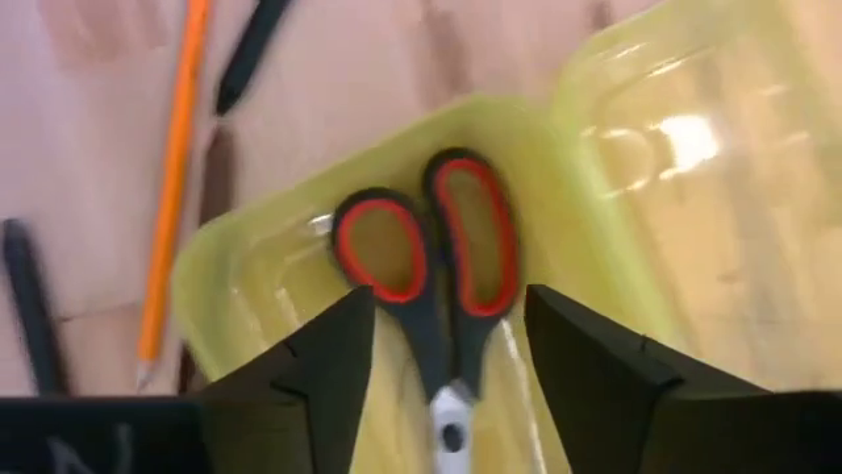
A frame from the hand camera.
In a mirrored copy of this image, which would be further left, the yellow pencil seen at (179, 137) or the scissors seen at (451, 374)? the scissors
If objects were handed over in order from the top of the image to the bottom, which of the black pen seen at (246, 57) or the scissors seen at (451, 374) would be handed over last? the scissors
On which side of the yellow pencil seen at (179, 137), right or left as the camera sees it, should a brace go so it doesn't tip when the gripper pushes it sideways? left
Suppose this photo were printed on window glass so it reads correctly from indoors. Seen from outdoors, is the black pen seen at (246, 57) to the left or right of the scissors seen at (451, 374)? right
Scanning the photo from top to bottom, do you reach the black pen seen at (246, 57) before the scissors seen at (451, 374)? yes
To place a caption next to the black pen seen at (246, 57) outside the gap between the black pen seen at (246, 57) and the gripper, should it sit to the left or right of the black pen seen at (246, 57)? left
